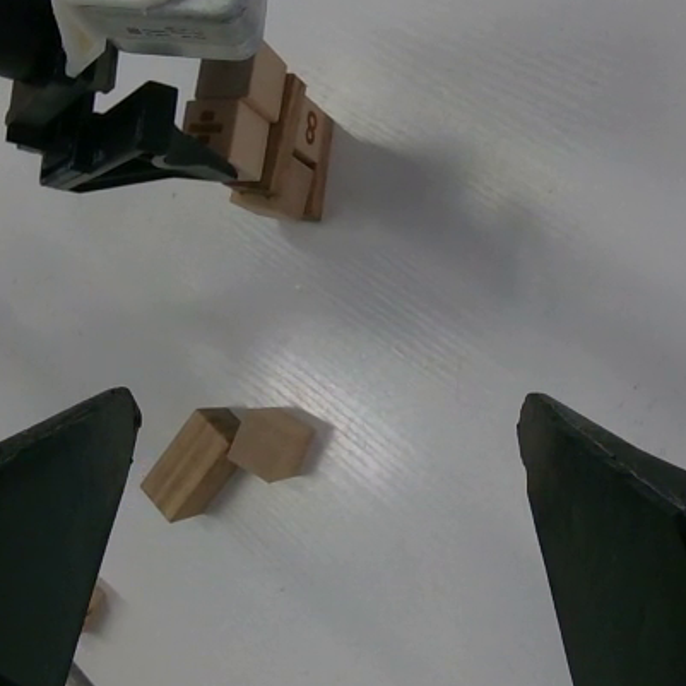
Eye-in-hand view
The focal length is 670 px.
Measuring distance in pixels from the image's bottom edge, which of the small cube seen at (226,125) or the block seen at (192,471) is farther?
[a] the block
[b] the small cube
b
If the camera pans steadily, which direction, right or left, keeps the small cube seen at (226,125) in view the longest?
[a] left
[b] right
a
